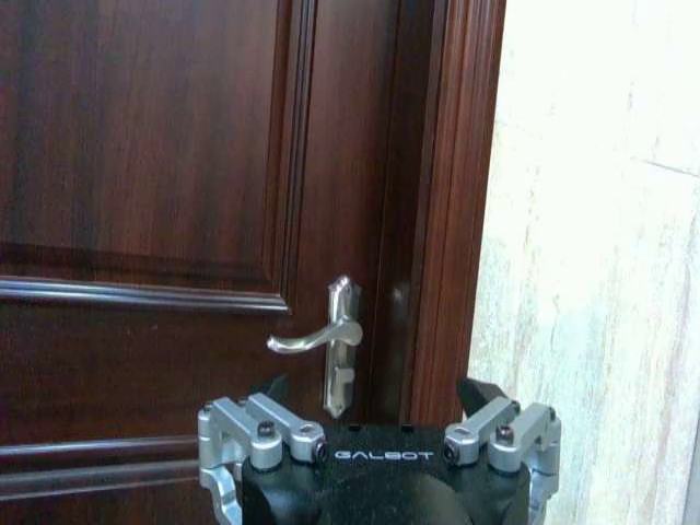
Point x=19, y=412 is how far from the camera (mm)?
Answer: 377
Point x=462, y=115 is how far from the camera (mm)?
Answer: 396
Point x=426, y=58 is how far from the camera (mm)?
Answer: 421
